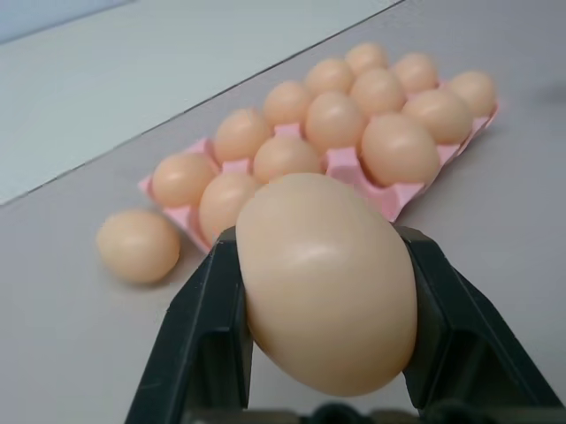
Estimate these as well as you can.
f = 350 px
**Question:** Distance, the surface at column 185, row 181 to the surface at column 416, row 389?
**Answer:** 159 mm

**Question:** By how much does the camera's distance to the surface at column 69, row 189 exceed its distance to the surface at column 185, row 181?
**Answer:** 59 mm

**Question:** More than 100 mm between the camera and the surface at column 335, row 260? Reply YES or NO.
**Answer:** NO

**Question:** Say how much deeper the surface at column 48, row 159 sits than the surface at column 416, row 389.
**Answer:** 213 mm

